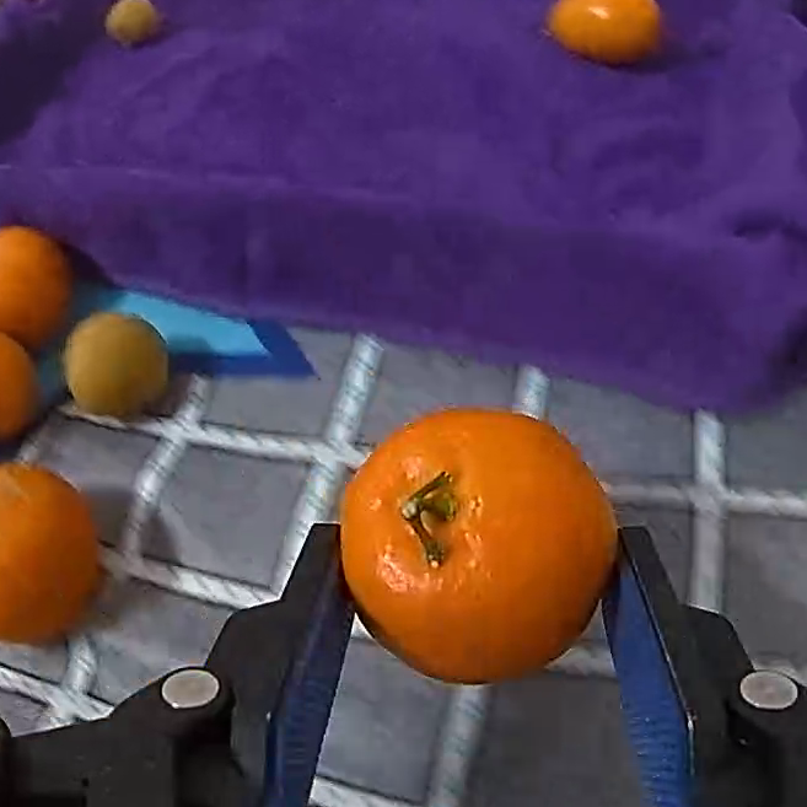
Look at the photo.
**If this scene were split into depth-ordered layers for compositing, would the layer for the mandarin at (479, 536) sit above the layer for the pale yellow-green fruit at (118, 358)?**
yes

**To keep a tool well away from the pale yellow-green fruit at (118, 358), on which side of the mandarin at (479, 536) should it wait, left or right in the image?**
right

**To centre the pale yellow-green fruit at (118, 358) in the next shot, should the wrist yaw left or right?**
left

**Sweeping upward from the bottom border of the picture, would the mandarin at (479, 536) be reached after the pale yellow-green fruit at (118, 358)?**
no

